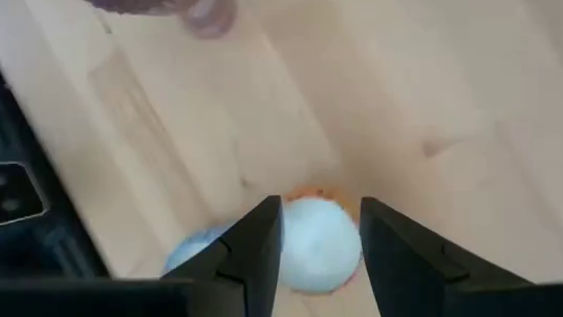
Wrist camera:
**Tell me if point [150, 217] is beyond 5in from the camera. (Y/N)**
Y

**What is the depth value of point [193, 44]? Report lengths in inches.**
9.2

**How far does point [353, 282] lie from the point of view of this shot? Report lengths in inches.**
8.8

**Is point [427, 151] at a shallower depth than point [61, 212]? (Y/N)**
Y

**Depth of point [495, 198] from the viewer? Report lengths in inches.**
8.0

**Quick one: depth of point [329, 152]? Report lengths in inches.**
8.7

